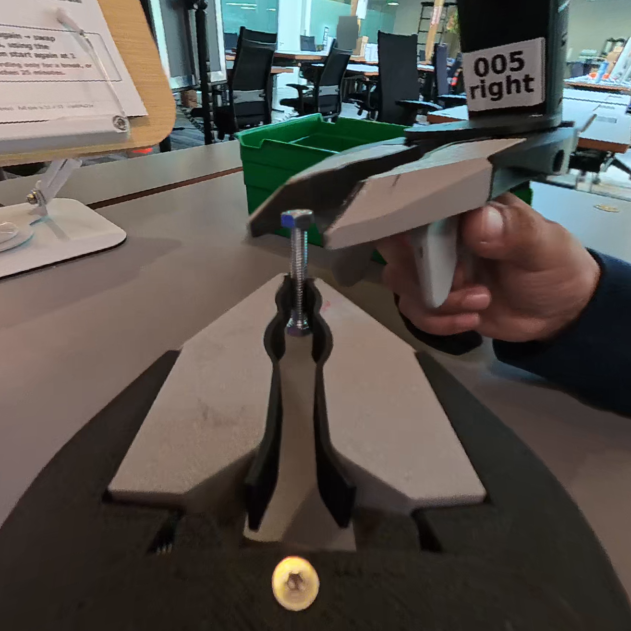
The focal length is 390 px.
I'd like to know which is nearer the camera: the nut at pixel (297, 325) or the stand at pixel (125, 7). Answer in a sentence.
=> The nut at pixel (297, 325) and the stand at pixel (125, 7) differ in depth, and the closer of them is the nut.
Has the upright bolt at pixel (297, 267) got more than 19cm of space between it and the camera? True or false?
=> False
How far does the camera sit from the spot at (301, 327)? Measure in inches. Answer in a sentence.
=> The spot at (301, 327) has a depth from the camera of 5in.
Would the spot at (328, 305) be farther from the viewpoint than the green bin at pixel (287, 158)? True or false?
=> False
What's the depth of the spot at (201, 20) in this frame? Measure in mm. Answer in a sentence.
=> Looking through the camera, the spot at (201, 20) is about 799mm away.
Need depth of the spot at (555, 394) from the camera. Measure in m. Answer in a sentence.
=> From the viewpoint of this photo, the spot at (555, 394) is 0.27m away.
